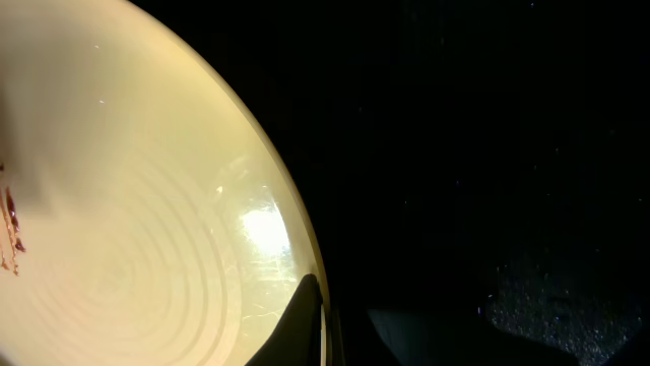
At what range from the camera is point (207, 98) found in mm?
92

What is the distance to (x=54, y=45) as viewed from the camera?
0.099 metres

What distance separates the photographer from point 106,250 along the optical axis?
11.7cm

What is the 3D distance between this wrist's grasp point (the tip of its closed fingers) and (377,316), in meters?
0.017

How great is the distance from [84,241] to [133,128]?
0.167 feet

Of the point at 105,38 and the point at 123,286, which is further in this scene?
the point at 123,286

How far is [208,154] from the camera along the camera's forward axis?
96mm

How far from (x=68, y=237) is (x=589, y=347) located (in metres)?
0.168

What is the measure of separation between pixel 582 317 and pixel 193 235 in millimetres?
111

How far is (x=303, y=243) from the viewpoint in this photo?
0.094 m

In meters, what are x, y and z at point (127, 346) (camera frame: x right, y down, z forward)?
(-0.075, 0.064, 0.126)

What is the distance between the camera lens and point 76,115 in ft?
0.346

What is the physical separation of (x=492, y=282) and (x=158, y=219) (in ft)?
0.333

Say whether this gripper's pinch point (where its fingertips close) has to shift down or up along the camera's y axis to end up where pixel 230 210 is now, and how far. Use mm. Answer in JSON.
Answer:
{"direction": "up", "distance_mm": 26}

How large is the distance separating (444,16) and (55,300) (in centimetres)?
16.8

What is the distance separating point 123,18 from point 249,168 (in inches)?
2.13

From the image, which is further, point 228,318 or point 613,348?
point 228,318

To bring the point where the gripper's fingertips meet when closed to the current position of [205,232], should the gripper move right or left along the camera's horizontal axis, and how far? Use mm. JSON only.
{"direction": "left", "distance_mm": 36}

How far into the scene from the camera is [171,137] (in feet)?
0.321

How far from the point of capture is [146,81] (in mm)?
95

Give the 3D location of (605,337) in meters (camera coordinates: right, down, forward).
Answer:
(0.072, 0.039, 0.083)

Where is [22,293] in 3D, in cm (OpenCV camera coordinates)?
(-12.3, 4.6, 13.5)

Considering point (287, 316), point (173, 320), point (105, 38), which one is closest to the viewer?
point (287, 316)

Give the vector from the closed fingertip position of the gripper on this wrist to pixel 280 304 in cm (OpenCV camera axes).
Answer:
(-1.3, 0.3, 0.7)

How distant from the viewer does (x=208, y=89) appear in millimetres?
91

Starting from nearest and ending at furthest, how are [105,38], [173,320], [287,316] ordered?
[287,316] < [105,38] < [173,320]

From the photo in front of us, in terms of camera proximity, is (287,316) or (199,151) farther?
(199,151)
